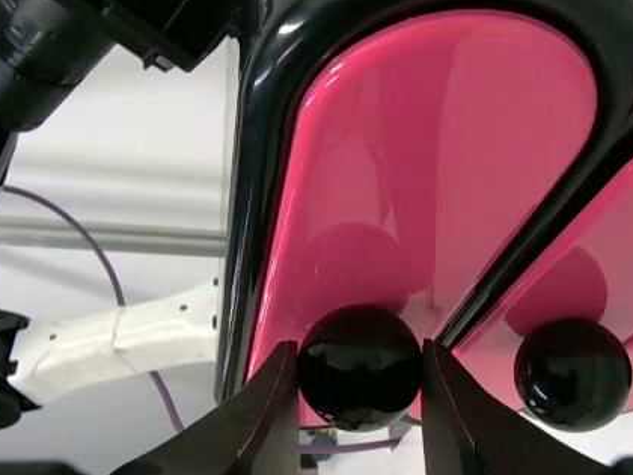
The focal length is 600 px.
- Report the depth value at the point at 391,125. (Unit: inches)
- 3.7 in
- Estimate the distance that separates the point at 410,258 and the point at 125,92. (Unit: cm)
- 75.3 cm
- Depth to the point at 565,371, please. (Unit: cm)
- 14.6 cm
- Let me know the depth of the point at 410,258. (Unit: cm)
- 12.6 cm
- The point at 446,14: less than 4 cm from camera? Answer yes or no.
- no
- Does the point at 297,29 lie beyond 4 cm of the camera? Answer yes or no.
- yes
